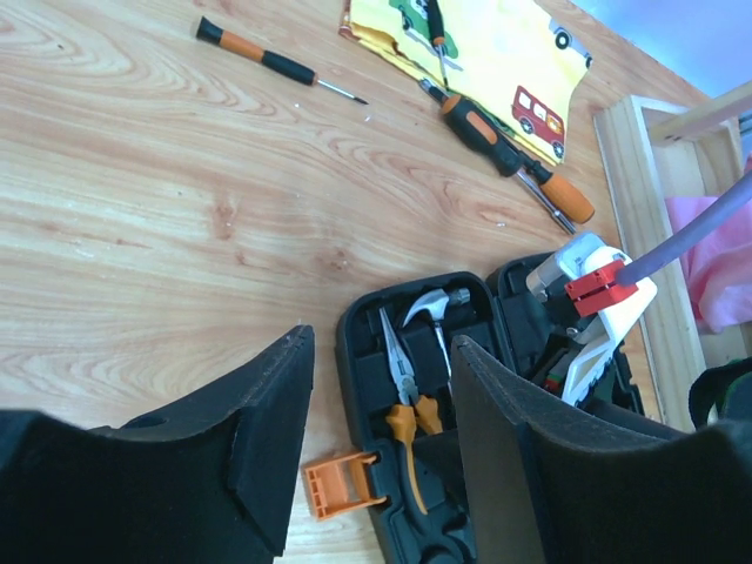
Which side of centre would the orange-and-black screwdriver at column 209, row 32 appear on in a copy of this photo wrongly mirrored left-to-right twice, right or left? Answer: left
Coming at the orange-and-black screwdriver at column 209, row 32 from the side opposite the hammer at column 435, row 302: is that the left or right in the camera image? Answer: left
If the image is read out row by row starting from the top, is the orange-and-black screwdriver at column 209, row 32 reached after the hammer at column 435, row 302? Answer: no
